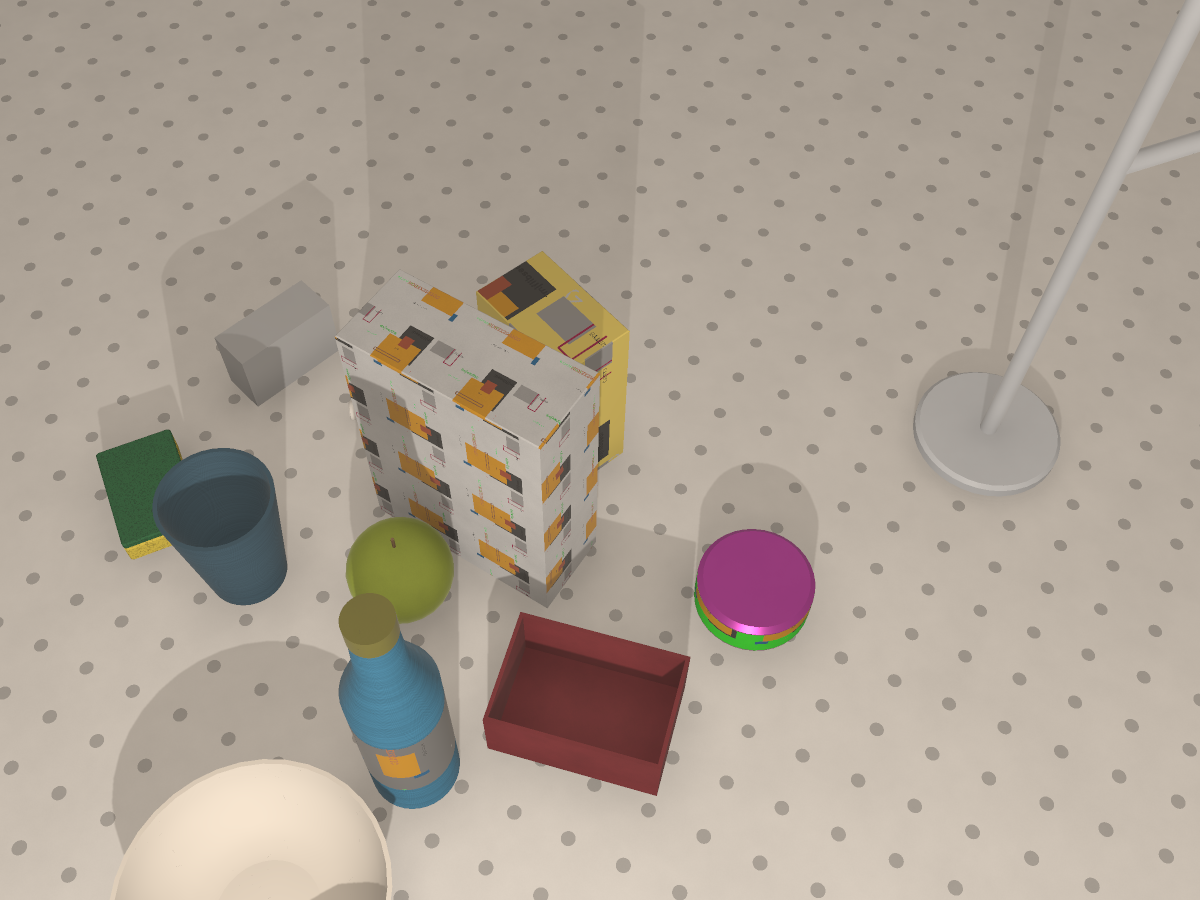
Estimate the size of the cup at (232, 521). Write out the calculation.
True span ≈ 11.4 cm
Edge pixels: (179, 462), (284, 577)
Span in the image = sqrt((284 - 179)^2 + (577 - 462)^2) = 156 px
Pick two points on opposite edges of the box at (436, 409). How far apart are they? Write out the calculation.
True span ≈ 21.1 cm
Edge pixels: (339, 352), (596, 504)
Span in the image = sqrt((596 - 339)^2 + (504 - 352)^2) = 299 px
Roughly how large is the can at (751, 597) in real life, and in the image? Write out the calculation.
True span ≈ 8.8 cm
Edge pixels: (737, 647), (770, 532)
Span in the image = sqrt((770 - 737)^2 + (647 - 532)^2) = 120 px
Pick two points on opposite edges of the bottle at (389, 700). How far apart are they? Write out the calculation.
True span ≈ 5.8 cm
Edge pixels: (343, 712), (442, 688)
Span in the image = sqrt((442 - 343)^2 + (712 - 688)^2) = 102 px
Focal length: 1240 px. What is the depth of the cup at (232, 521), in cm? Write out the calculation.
Distance from the camera = focal length * true span / span in the image = 1240 * 11.4 / 156 = 90.6 cm
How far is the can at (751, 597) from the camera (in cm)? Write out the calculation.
Distance from the camera = focal length * true span / span in the image = 1240 * 8.8 / 120 = 90.9 cm
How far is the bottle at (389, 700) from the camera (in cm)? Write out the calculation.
Distance from the camera = focal length * true span / span in the image = 1240 * 5.8 / 102 = 70.5 cm
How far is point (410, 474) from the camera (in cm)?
86.7
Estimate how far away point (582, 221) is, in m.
1.119
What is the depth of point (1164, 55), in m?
0.677
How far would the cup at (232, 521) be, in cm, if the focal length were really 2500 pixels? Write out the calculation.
Distance from the camera = focal length * true span / span in the image = 2500 * 11.4 / 156 = 182.7 cm
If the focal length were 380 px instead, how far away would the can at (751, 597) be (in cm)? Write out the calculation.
Distance from the camera = focal length * true span / span in the image = 380 * 8.8 / 120 = 27.9 cm
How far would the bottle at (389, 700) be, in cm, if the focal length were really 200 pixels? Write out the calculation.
Distance from the camera = focal length * true span / span in the image = 200 * 5.8 / 102 = 11.4 cm
